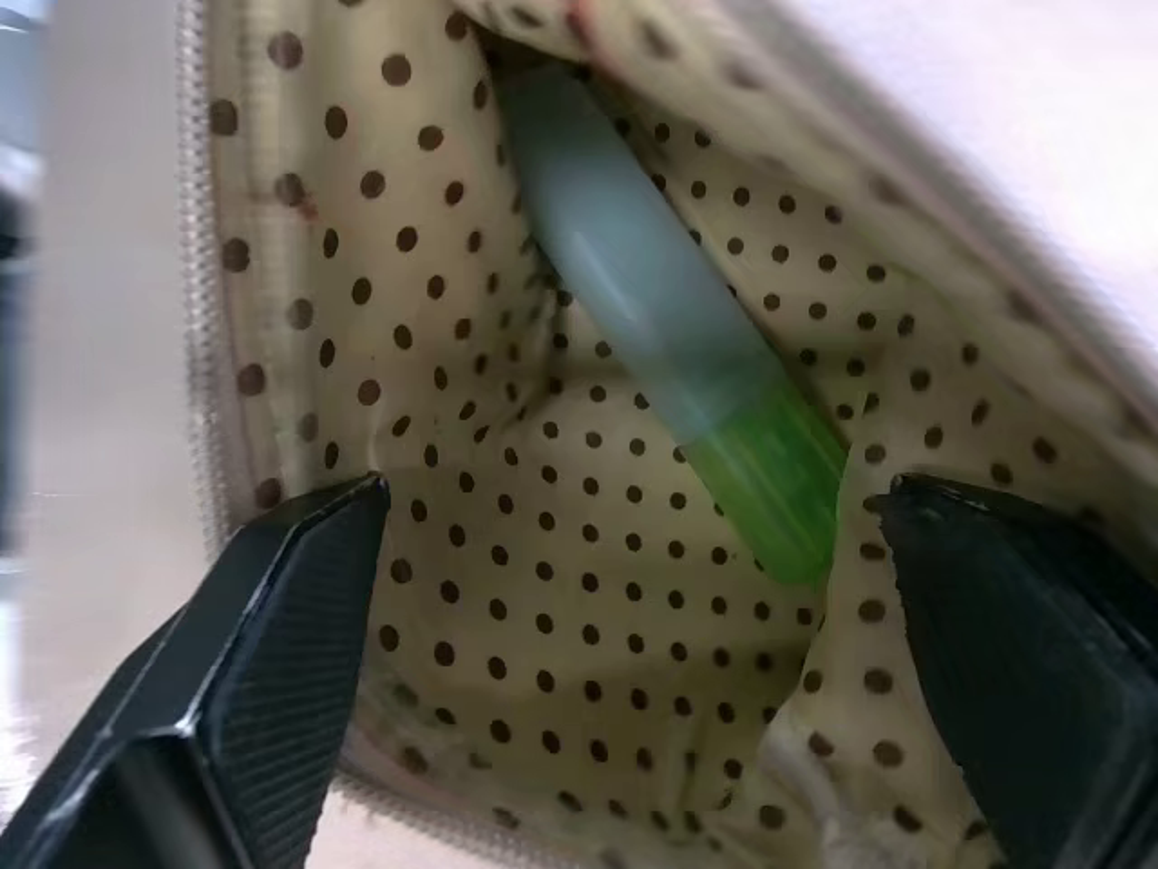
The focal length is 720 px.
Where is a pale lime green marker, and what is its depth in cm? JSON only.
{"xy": [762, 451], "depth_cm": 12.7}
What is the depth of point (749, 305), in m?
0.134
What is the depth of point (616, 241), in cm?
13.1
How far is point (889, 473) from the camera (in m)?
0.102
